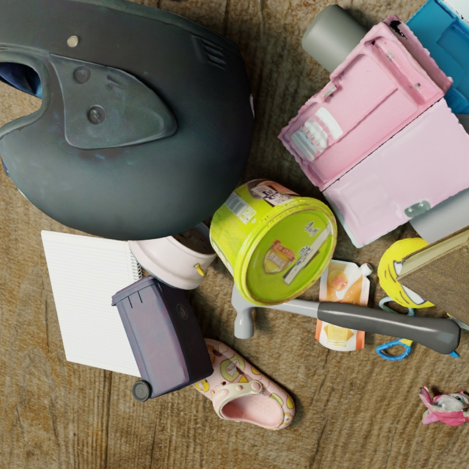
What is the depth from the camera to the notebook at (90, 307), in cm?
96.5
